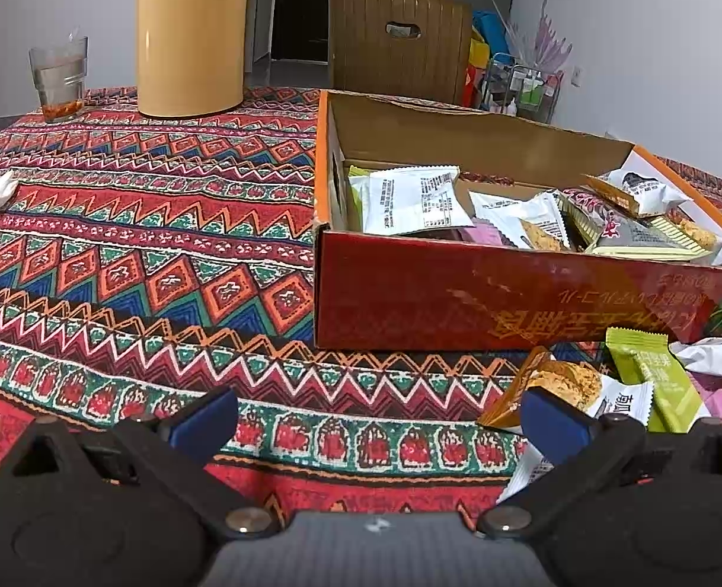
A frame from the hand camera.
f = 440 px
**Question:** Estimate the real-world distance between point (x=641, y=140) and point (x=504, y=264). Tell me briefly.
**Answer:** 141.2 centimeters or so.

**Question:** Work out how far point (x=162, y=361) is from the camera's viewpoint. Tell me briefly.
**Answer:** Looks like 20.0 centimeters.

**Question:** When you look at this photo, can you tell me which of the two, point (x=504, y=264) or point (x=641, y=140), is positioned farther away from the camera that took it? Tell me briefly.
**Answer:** Point (x=641, y=140) is farther.

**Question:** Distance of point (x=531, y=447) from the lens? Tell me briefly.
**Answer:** It's about 17.3 centimeters away.

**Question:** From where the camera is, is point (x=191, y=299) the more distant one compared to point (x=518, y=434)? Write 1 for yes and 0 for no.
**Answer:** 1

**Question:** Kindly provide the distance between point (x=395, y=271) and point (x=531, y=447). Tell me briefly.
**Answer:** Looks like 9.7 centimeters.

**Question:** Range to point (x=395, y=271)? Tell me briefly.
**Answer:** 18.8 centimeters or so.

